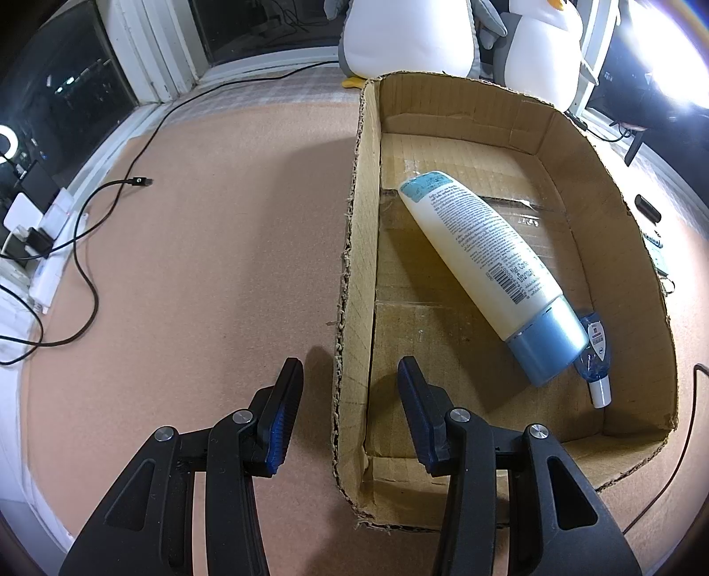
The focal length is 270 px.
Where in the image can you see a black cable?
(89, 222)

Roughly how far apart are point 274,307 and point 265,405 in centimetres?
7.3

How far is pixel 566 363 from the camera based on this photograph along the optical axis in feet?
0.30

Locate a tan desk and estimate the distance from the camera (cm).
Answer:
(200, 266), 16.7 cm

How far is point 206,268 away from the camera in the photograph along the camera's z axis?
0.545ft

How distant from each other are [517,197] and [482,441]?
0.18m

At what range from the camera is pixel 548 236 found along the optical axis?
0.15 m

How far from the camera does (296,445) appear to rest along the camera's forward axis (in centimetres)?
12.0

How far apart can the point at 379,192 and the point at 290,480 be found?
0.18m

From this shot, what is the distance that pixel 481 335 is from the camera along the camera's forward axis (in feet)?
0.43

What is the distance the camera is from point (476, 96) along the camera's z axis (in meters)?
0.16

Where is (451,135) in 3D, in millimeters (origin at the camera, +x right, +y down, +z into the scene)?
(91, -141, 199)

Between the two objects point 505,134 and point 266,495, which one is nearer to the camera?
point 266,495

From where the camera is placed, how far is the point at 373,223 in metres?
0.14

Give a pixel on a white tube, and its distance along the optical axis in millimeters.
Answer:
(483, 257), 120 millimeters

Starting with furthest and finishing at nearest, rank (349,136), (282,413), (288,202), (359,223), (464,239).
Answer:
(349,136) > (288,202) > (464,239) > (359,223) > (282,413)

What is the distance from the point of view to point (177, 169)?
8.66 inches

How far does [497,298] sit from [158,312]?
20.5cm

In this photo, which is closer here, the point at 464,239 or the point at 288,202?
the point at 464,239

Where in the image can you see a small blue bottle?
[596,355]

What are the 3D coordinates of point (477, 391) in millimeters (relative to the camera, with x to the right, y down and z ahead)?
(64, 48, 120)
